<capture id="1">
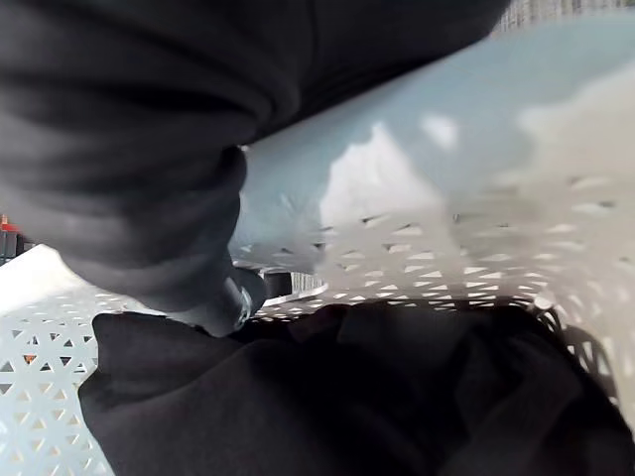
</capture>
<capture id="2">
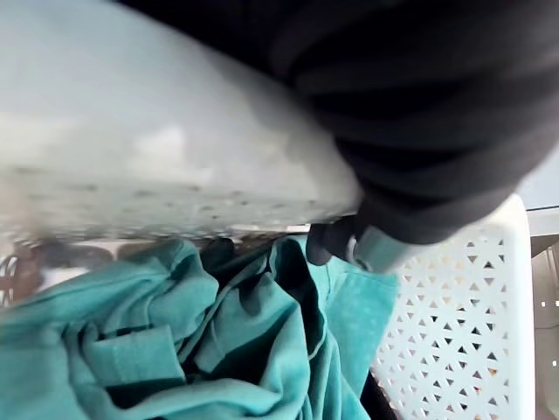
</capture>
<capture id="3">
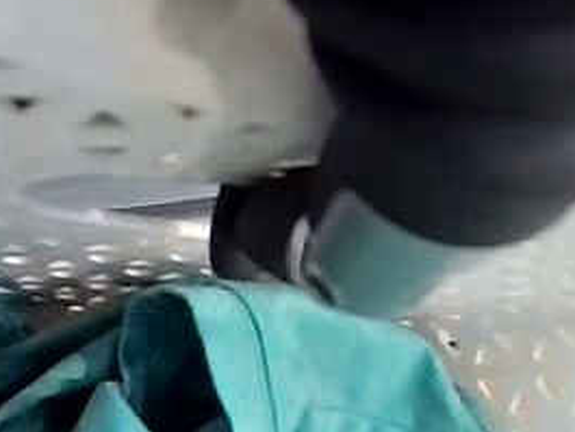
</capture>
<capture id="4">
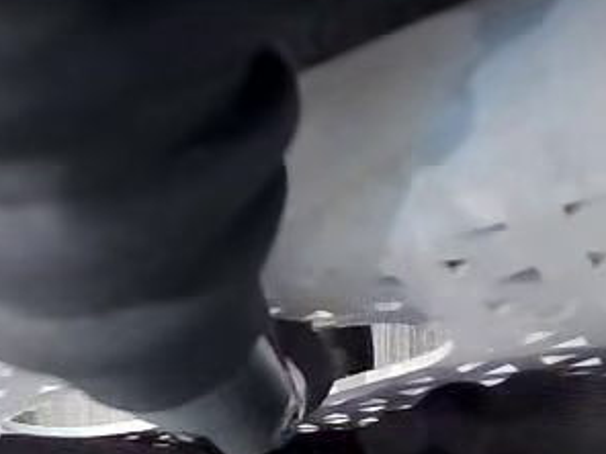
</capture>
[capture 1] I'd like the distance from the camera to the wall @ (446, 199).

6.7 cm

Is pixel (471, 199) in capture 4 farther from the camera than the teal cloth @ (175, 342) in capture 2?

no

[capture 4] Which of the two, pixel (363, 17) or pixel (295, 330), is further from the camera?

pixel (295, 330)

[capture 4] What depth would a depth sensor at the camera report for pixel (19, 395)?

13.0 cm

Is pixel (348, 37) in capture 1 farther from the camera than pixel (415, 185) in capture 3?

no

